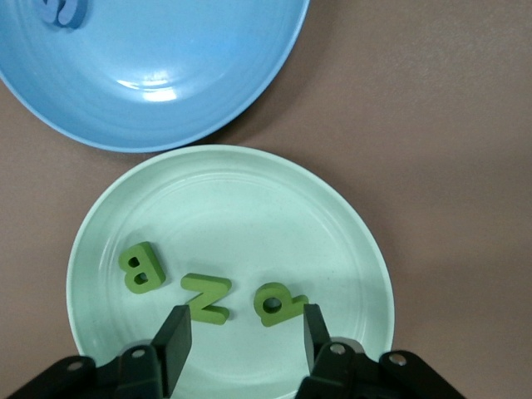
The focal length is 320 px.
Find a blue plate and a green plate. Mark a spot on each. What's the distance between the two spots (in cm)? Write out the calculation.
Blue plate: at (146, 78), depth ≈ 20.0 cm
Green plate: at (237, 214), depth ≈ 20.2 cm
Gap in the image plane ≈ 10.2 cm
Depth gap = 20.2 - 20.0 = 0.2 cm
Straight-line distance = sqrt(gap in the image plane^2 + depth gap^2) = sqrt(10.2^2 + 0.2^2) = 10.2 cm
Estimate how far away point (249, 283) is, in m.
0.209
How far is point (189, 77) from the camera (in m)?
0.196
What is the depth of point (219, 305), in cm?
21.5
